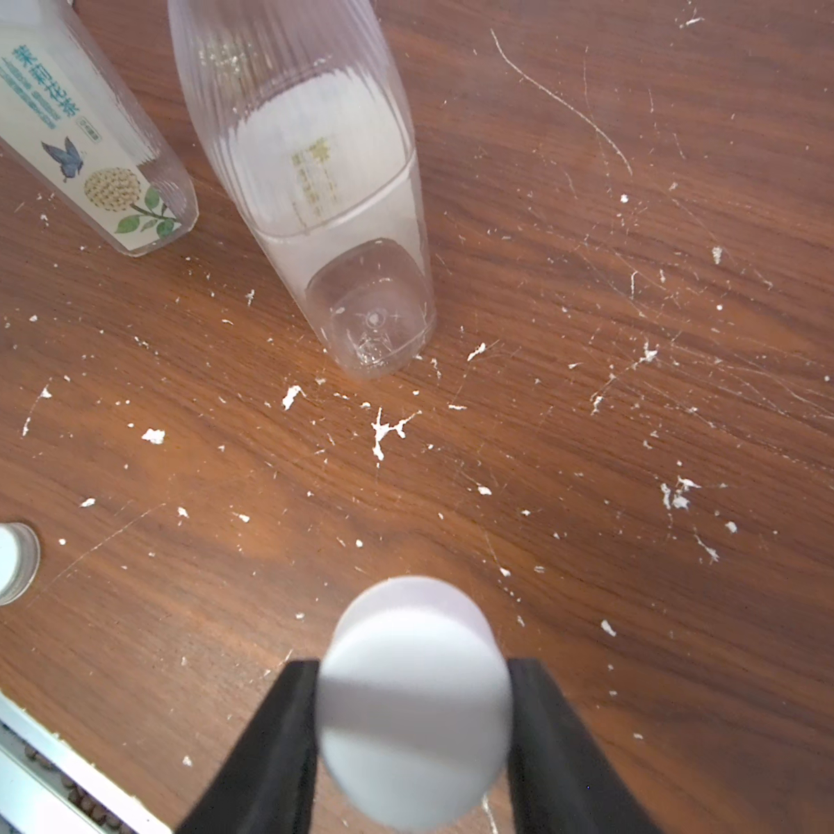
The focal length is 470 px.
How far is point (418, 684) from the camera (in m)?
0.090
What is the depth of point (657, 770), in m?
0.199
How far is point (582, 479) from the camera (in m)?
0.237
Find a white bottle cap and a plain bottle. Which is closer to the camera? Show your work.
White bottle cap: pixel (1, 551), depth ≈ 25.3 cm
Plain bottle: pixel (288, 74), depth ≈ 12.6 cm
Compare the depths: 12.6 < 25.3
Closer: plain bottle
